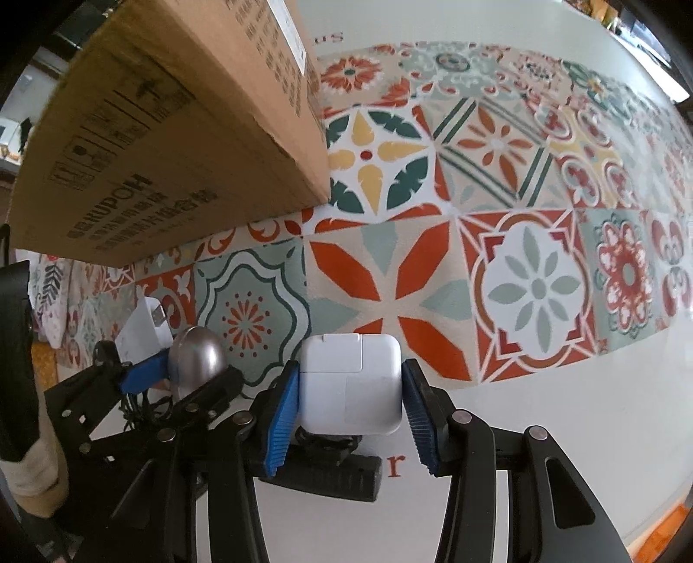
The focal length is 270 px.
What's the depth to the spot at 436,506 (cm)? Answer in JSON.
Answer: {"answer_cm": 12.7}
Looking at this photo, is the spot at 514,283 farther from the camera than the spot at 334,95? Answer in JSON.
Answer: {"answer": false}
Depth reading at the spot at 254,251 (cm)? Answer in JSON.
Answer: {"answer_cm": 16.5}
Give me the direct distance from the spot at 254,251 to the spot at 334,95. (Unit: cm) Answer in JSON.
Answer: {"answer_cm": 13.7}
